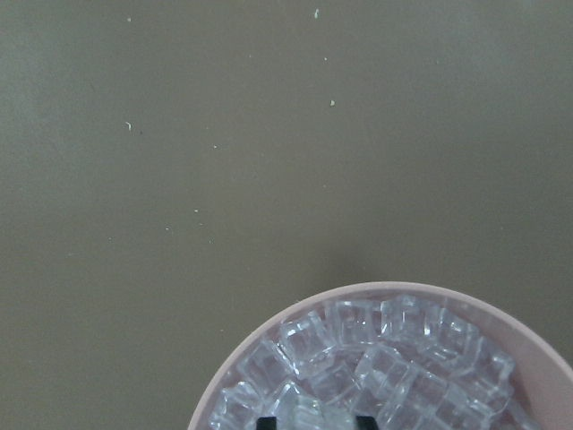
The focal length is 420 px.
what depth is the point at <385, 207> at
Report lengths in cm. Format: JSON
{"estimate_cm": 29.6}

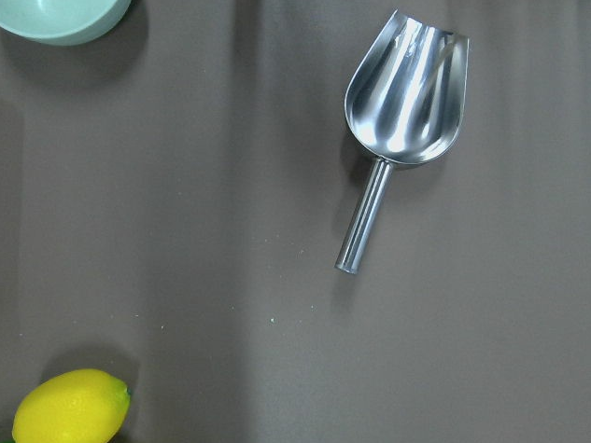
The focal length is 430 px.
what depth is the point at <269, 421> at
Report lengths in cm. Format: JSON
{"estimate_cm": 38.2}

